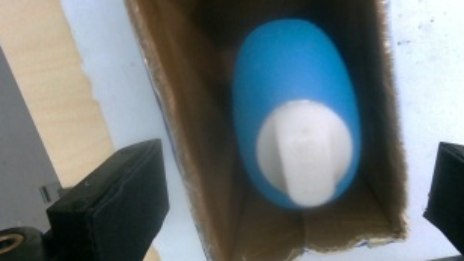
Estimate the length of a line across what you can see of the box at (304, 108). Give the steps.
Actual size ~ 9.7 cm
Endpoints: (167, 124), (393, 99)
Size in pixels = sqrt((393 - 167)**2 + (124 - 99)**2) = 227 px
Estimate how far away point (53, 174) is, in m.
1.074
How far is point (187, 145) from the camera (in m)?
0.151
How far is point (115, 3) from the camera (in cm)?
29.2
